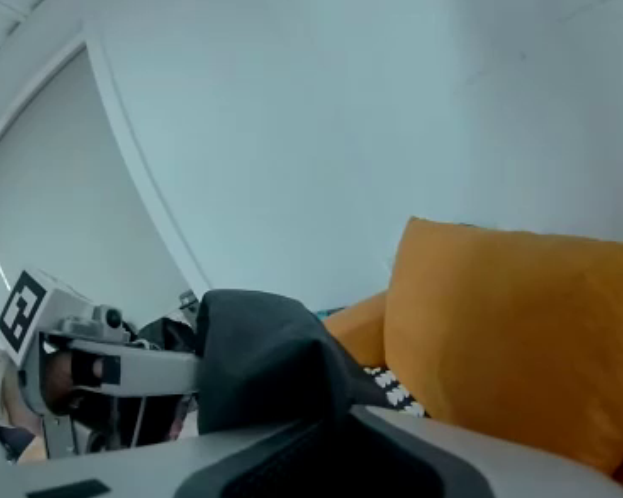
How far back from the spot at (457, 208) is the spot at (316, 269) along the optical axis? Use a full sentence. The range offset of the spot at (316, 269) beyond the spot at (457, 208) is 737 mm.
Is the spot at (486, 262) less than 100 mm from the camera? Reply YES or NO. NO
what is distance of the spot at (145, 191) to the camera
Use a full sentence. The camera sees the spot at (145, 191) at a depth of 1179 mm.
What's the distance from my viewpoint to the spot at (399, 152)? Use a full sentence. Relative to the camera, the spot at (399, 152) sits at a depth of 722 mm.
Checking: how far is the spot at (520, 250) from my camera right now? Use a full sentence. The camera's distance to the spot at (520, 250) comes out to 227 mm.
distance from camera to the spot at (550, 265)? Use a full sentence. Looking through the camera, the spot at (550, 265) is about 179 mm away.
